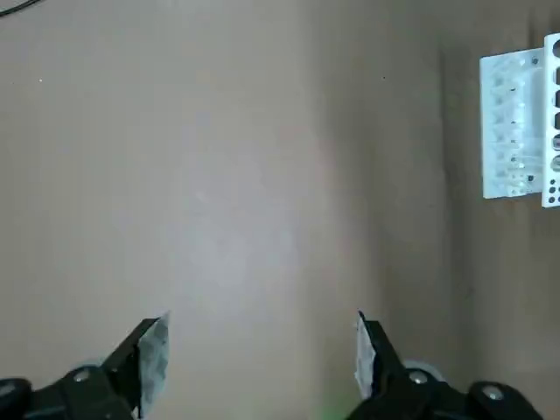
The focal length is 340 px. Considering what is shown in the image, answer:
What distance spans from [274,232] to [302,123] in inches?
7.33

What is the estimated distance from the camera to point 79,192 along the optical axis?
577mm

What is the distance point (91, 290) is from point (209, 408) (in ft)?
1.053

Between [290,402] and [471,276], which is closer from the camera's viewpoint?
[471,276]

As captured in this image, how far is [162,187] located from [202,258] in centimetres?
14.0

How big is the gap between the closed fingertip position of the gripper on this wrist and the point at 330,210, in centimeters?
43.1

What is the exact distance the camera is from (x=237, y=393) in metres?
0.652

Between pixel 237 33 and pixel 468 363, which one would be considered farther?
pixel 468 363

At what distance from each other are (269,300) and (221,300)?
85mm

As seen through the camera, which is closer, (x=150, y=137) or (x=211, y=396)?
(x=150, y=137)

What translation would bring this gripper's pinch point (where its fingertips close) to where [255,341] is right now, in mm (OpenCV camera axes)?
(-41, 185, 472)

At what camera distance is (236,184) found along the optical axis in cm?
56.8

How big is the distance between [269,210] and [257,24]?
29.2 cm

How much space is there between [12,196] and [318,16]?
0.589 m

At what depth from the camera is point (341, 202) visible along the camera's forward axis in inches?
22.45

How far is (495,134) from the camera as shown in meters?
0.532

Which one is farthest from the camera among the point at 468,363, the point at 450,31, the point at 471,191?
the point at 468,363

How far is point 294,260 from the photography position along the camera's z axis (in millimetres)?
593

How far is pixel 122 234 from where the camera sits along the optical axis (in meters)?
0.591

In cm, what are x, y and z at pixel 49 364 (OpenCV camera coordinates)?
(-44.7, 28.8, 64.7)

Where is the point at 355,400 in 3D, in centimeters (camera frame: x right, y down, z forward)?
(14.3, 35.7, 64.9)

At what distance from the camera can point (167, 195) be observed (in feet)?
1.884

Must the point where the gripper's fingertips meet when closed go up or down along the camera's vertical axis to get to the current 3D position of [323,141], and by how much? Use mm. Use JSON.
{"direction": "up", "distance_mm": 170}

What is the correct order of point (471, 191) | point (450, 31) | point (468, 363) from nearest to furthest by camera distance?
point (450, 31) → point (471, 191) → point (468, 363)

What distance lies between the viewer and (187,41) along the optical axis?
52.4 centimetres

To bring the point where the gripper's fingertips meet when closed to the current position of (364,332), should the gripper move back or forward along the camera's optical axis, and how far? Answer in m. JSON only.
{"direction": "back", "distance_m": 0.026}

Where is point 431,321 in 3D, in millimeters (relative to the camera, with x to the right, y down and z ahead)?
(272, 193, 611)
